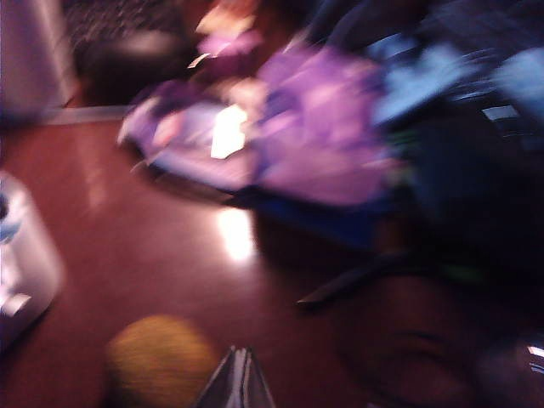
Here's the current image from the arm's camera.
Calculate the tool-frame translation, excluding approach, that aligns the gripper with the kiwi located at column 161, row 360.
left 0.05 m, down 0.10 m
